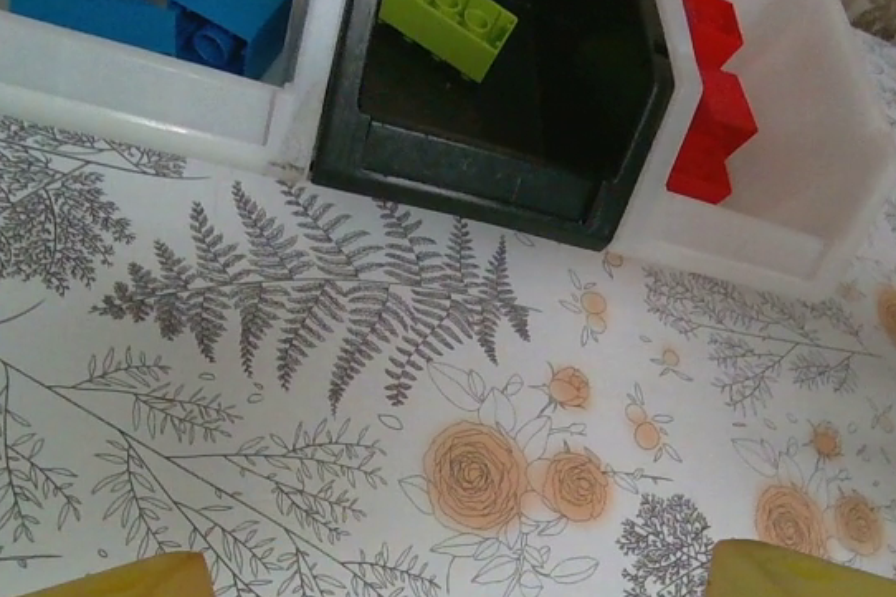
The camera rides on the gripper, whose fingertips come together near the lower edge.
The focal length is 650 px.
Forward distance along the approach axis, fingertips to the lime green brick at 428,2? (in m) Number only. 0.255
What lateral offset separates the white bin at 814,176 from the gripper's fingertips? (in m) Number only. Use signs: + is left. -0.172
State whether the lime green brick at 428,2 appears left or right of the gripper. left
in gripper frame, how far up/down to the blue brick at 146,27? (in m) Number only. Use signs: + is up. 0.074
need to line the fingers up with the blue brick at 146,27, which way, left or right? left
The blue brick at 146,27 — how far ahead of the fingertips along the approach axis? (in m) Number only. 0.167
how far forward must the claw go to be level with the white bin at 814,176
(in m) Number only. 0.240
